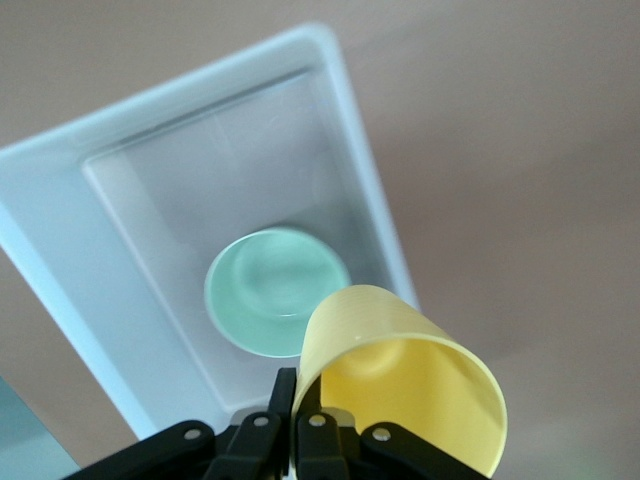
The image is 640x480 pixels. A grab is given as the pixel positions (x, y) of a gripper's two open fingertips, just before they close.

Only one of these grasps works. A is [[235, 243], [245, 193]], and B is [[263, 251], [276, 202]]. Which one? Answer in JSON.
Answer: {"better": "B", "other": "misses"}

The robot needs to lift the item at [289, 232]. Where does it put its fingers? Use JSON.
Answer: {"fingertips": [[276, 253], [284, 205]]}

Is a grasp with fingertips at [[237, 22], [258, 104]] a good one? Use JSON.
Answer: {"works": true}

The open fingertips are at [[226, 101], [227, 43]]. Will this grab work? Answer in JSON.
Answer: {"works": true}

